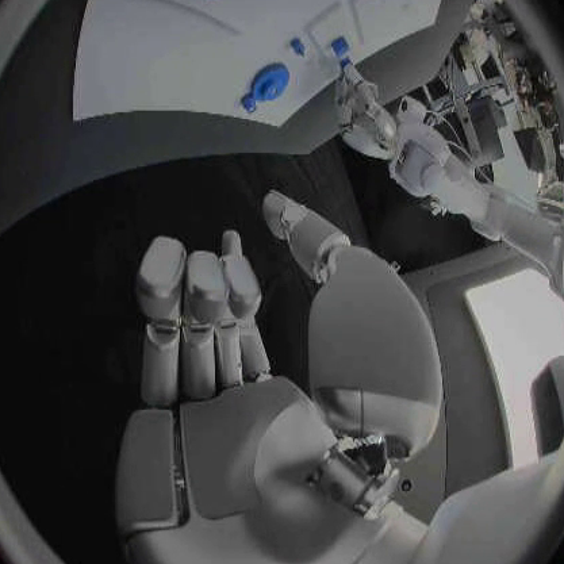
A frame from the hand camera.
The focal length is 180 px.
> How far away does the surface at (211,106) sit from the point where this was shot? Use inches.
7.9 inches
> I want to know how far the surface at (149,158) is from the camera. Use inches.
8.6 inches
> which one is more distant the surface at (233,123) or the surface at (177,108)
the surface at (233,123)
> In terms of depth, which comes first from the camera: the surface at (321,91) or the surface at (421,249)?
the surface at (321,91)
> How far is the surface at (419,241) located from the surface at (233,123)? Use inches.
137.9 inches
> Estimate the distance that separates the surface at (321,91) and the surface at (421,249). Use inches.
136.1 inches
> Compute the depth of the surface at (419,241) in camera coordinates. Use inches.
105.5 inches
